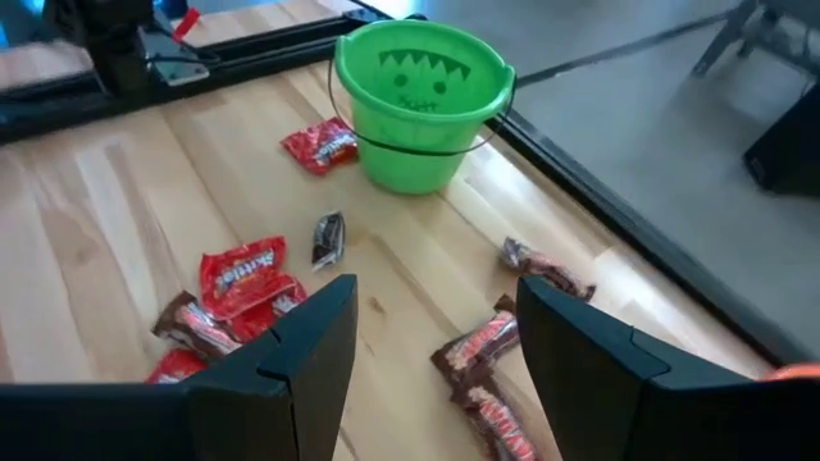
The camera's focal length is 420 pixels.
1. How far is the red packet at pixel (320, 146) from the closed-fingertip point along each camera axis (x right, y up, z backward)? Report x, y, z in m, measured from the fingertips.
(-0.112, 0.113, -0.373)
